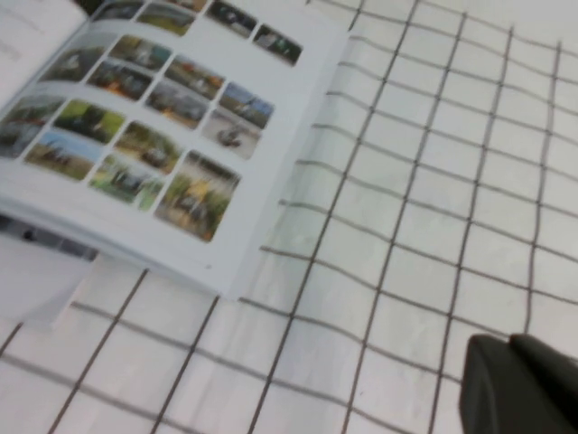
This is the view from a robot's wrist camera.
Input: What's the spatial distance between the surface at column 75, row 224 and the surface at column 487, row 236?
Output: 276 mm
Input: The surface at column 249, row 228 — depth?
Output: 365 mm
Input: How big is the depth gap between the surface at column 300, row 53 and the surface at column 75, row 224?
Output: 139 mm
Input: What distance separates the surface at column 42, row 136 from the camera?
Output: 354 mm
